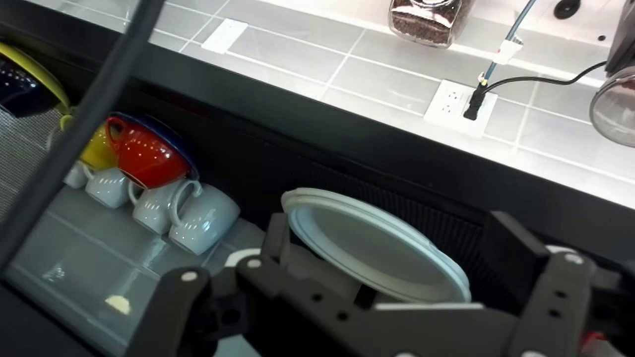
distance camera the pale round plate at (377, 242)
around 39.6 cm
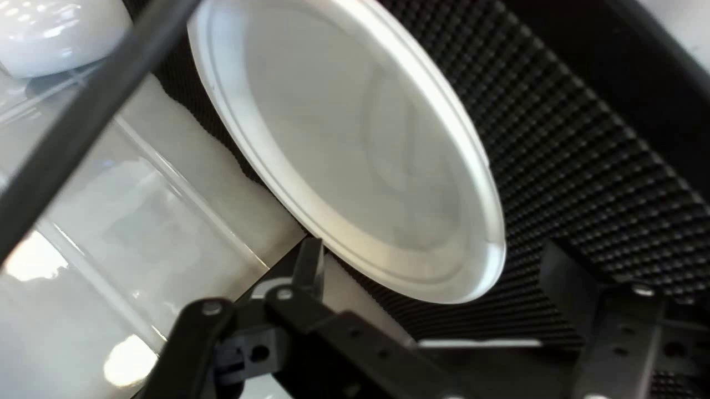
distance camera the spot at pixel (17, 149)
around 34.8 cm
